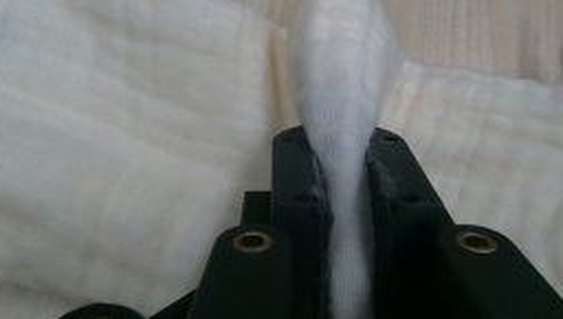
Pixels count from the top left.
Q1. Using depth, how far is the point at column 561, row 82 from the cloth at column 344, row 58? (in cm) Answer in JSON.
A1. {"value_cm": 7.6}

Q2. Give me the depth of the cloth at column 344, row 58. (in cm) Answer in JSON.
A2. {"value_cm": 10.1}

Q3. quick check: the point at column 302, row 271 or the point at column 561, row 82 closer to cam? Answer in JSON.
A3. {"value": "point at column 302, row 271"}

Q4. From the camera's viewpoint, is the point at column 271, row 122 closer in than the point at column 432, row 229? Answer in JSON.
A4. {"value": false}

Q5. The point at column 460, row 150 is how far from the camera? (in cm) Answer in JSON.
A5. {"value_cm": 12.5}

